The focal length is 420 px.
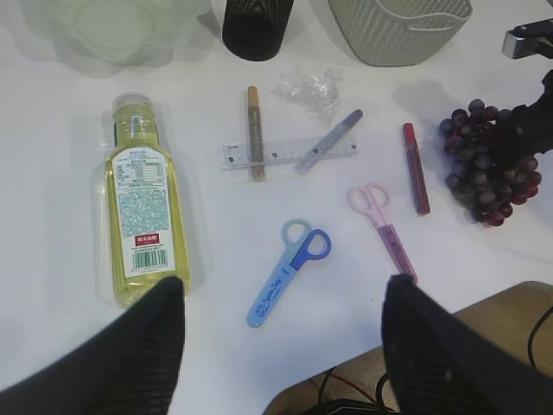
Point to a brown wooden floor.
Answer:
(511, 315)

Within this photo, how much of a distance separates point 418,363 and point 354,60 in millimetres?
553

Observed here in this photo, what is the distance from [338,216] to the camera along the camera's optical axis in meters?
0.46

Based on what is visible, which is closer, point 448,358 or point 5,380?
point 448,358

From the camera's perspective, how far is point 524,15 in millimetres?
755

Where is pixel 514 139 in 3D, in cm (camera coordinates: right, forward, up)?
(24.5, 44.3, 5.5)

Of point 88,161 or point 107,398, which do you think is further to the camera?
point 88,161

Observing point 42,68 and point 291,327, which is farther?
point 42,68

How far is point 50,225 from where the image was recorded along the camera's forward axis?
0.39m

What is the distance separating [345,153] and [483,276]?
0.20m

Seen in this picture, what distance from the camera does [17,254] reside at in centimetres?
37.1

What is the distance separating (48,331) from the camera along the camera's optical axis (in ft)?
1.14

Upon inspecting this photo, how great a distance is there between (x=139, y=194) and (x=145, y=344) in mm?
283

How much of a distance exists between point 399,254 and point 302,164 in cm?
14.4

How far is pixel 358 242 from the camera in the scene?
0.45 metres

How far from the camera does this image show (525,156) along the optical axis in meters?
0.45

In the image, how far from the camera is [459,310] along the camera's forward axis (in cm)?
44.4

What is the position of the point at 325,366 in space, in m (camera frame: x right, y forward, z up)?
(0.043, 0.385, -0.156)
